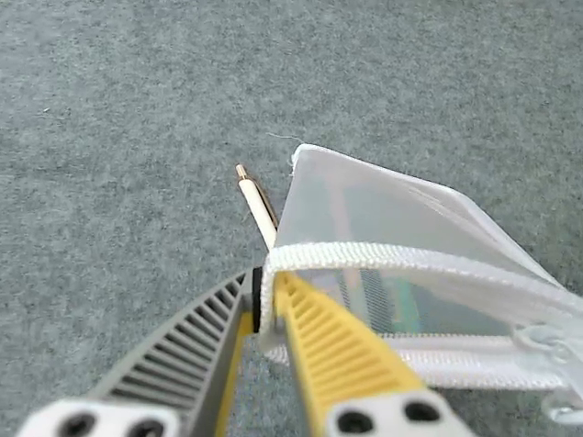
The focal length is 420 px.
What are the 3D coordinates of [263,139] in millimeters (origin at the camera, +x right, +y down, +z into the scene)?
(-21, -57, 301)

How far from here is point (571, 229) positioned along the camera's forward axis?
1.049 feet

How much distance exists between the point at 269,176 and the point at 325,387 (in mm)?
216

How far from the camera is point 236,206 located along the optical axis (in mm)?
280

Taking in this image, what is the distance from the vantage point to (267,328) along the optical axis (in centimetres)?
12.4

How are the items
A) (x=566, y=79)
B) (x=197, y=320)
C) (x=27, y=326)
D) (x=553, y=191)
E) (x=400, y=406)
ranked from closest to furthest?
(x=400, y=406), (x=197, y=320), (x=27, y=326), (x=553, y=191), (x=566, y=79)

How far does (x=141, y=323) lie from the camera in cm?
24.6

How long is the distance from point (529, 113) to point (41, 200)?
0.372 metres

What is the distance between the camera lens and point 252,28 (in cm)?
33.3

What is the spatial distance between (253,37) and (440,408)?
315 millimetres

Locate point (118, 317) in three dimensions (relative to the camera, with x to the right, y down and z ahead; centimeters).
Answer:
(-10.1, 5.8, 24.5)

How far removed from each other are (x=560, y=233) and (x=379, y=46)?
202 mm

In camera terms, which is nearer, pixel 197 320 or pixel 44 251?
pixel 197 320

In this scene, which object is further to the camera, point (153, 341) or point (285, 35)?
point (285, 35)

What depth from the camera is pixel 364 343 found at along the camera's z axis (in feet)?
0.312

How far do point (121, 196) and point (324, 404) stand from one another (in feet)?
0.737

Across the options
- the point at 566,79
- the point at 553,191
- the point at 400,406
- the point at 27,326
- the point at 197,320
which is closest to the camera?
the point at 400,406

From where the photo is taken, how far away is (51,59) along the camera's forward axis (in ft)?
0.958

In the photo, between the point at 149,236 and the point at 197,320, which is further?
the point at 149,236

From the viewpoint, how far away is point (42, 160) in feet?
0.875

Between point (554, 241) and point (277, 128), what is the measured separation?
0.724 ft

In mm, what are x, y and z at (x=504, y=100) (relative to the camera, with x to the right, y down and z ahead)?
(176, -98, 351)

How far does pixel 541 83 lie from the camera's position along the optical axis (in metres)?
0.365
